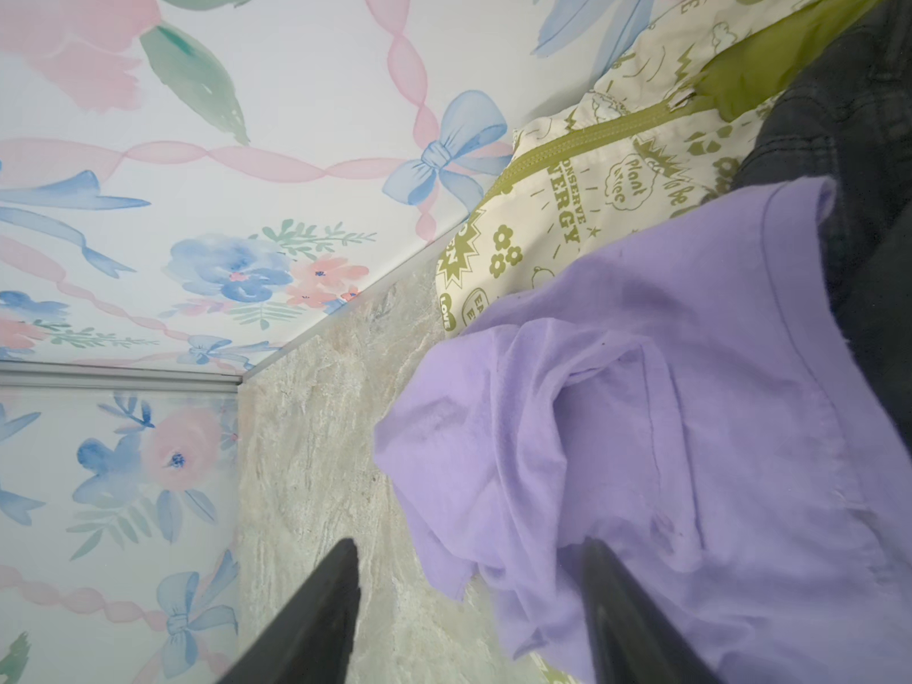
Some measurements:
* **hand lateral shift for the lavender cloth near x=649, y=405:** 8 cm right
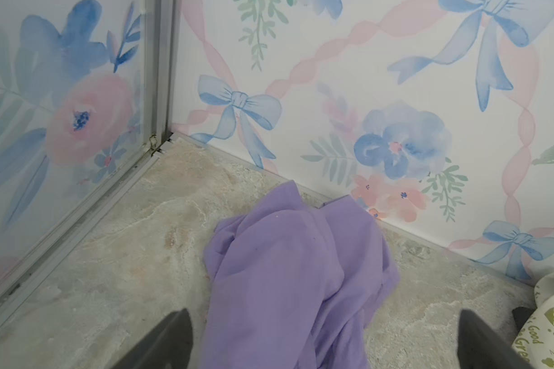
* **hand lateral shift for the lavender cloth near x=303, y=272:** 2 cm left
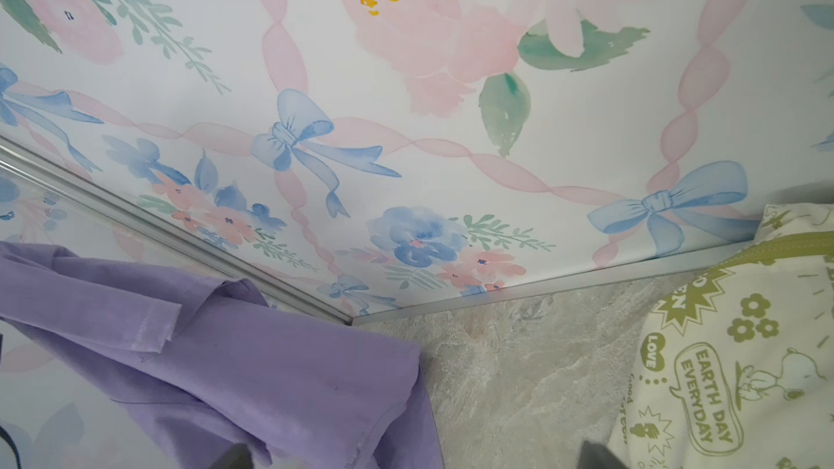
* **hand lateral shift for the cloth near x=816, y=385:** 27 cm right
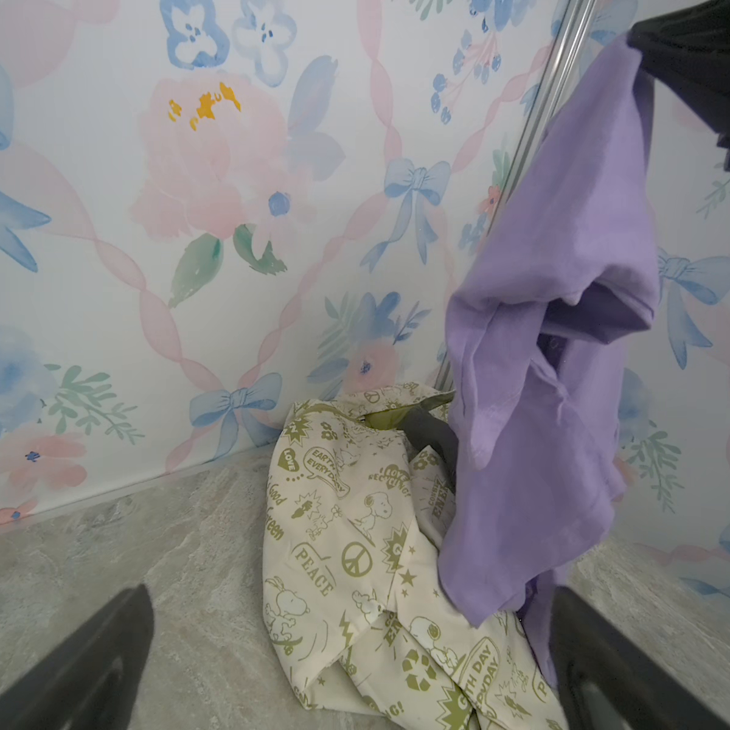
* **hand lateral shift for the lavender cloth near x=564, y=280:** 12 cm right
